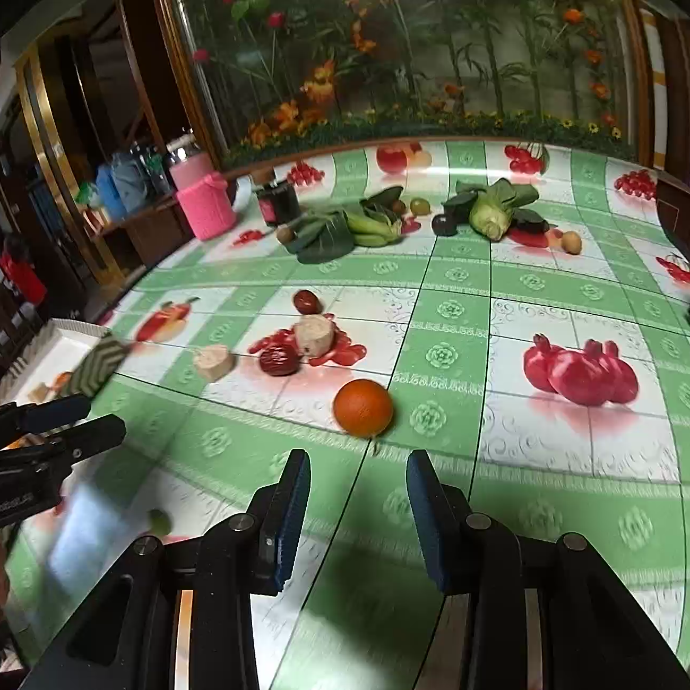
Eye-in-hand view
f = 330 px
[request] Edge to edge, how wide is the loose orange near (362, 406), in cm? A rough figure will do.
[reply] 3 centimetres
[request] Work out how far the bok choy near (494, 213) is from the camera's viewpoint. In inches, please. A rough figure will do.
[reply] 11 inches
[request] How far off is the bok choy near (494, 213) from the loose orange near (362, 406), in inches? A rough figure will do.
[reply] 10 inches
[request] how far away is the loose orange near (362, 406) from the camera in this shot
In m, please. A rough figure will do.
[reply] 0.16 metres
